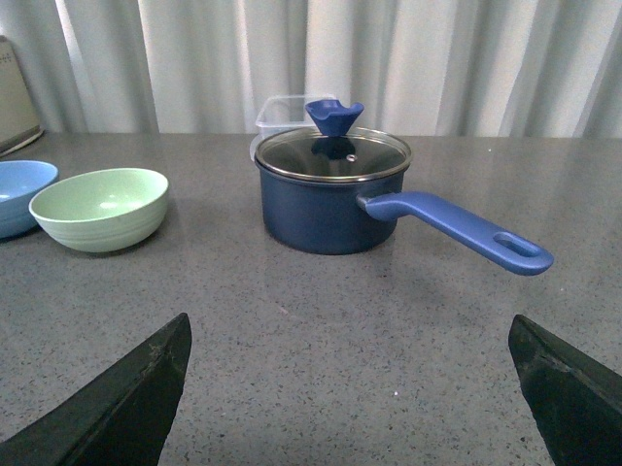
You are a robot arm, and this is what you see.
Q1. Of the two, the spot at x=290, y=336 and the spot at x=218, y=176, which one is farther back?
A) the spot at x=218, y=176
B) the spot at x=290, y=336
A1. A

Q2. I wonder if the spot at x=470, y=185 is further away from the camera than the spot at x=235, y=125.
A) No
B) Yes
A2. A

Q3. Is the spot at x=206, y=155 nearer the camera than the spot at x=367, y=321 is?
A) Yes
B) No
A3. B

